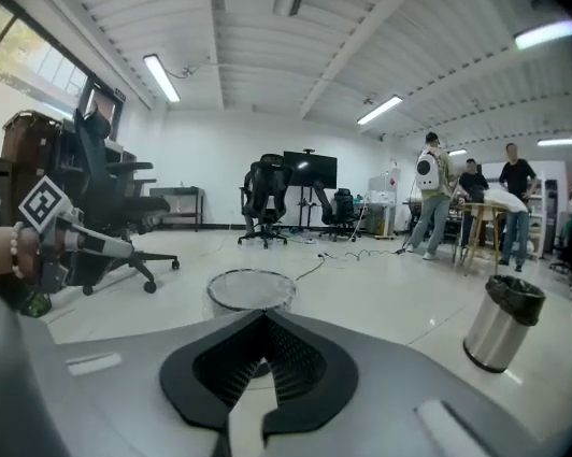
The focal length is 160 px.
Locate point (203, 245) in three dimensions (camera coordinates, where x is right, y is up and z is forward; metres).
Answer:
(-1.010, -0.209, 1.836)

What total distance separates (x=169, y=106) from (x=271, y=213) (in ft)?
12.113

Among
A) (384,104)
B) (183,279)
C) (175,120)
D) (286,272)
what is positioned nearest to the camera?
(183,279)

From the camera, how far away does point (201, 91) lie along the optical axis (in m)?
2.467

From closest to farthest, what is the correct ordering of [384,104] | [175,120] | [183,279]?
[183,279], [384,104], [175,120]

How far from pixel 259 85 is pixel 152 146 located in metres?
2.574

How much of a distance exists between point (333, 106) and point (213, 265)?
404.1 centimetres

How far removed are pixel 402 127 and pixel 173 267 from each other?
5.532m

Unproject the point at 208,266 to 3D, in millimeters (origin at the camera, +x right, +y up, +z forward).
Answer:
(-621, -302, 1187)

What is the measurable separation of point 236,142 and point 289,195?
1.698m

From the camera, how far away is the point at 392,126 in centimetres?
357.6

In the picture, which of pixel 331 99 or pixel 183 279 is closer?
pixel 183 279

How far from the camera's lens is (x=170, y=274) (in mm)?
936

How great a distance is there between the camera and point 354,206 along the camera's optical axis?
3802 mm

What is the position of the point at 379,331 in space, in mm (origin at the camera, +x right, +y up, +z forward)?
(403, -427, 574)

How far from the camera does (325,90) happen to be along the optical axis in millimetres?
2701

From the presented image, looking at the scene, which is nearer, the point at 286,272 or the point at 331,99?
the point at 286,272

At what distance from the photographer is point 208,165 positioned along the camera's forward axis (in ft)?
10.422

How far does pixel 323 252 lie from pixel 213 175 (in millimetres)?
2795

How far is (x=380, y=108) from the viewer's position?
2439 mm

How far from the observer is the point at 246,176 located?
2247mm

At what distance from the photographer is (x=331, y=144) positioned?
3.835 metres

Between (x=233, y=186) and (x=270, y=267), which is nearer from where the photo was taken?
(x=270, y=267)
